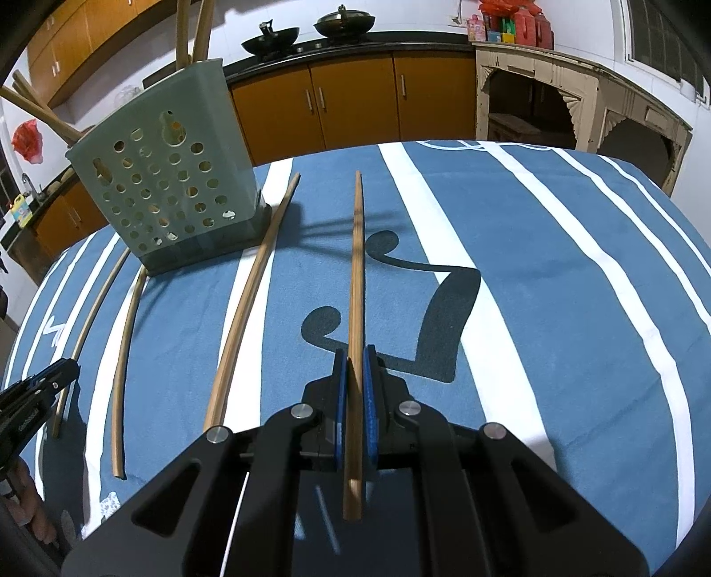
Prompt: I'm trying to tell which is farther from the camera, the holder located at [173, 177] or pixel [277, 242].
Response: pixel [277, 242]

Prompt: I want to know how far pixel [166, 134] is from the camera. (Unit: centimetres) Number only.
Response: 12.0

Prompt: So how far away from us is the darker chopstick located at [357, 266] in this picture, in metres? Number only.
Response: 0.170

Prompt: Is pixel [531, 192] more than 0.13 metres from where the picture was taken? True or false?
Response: True.

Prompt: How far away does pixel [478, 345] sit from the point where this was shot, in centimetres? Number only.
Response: 12.7

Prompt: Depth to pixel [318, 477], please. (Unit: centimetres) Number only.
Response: 9.6

